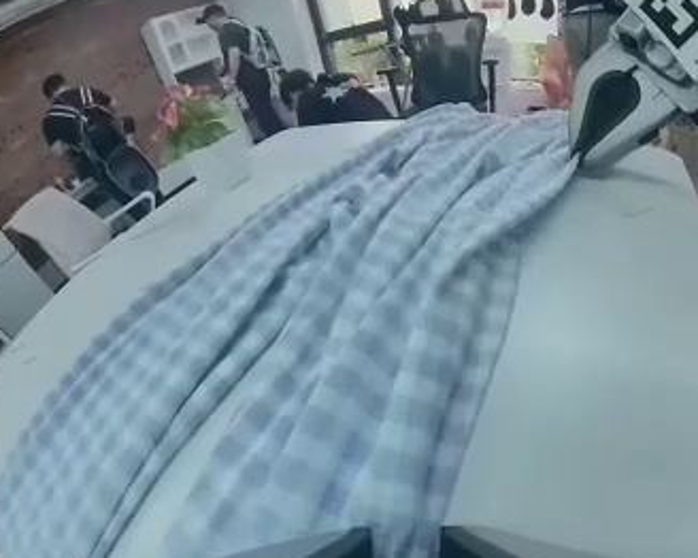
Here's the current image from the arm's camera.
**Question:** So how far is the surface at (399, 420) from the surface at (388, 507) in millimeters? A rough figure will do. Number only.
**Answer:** 37

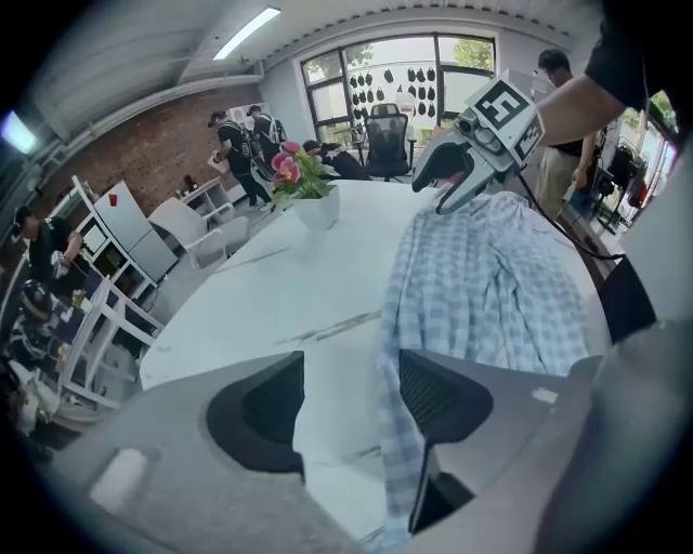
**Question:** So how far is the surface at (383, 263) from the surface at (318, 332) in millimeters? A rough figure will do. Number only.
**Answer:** 127

